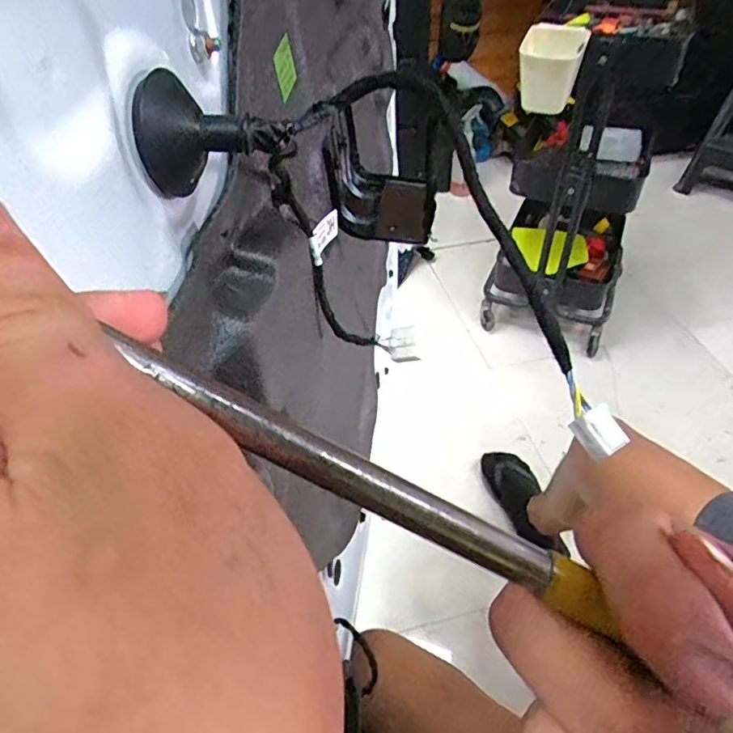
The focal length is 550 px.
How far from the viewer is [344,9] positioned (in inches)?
19.11

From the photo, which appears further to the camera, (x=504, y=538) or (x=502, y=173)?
(x=502, y=173)

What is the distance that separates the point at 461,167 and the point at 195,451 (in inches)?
96.07

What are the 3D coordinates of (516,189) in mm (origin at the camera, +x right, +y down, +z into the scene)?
(373, -439, 1371)

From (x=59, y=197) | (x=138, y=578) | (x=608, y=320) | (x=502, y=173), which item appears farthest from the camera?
(x=502, y=173)

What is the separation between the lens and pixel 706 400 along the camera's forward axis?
1.263 m

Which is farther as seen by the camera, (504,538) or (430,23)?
(430,23)

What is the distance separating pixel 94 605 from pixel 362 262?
1.896 ft

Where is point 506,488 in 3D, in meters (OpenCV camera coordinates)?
(0.316, 0.274, 1.245)

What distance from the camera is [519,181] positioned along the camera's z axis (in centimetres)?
134.3

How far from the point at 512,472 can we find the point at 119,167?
3.889 feet

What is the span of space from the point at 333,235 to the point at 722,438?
3.915ft

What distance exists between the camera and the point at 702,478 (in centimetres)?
63.5

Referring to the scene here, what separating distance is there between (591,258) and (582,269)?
0.167ft

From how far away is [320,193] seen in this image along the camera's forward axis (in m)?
0.413

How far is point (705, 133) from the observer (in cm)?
177.5

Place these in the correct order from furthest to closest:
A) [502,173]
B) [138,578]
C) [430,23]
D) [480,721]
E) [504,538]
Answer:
[502,173], [430,23], [480,721], [504,538], [138,578]

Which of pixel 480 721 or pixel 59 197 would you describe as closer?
pixel 59 197

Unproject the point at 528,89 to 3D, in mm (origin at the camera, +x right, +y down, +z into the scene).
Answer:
(373, -637, 1270)

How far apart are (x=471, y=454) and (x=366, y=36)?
1.036m

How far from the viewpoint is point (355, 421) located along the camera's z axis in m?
0.625

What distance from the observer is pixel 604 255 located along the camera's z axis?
62.10 inches

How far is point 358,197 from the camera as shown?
49.2 cm
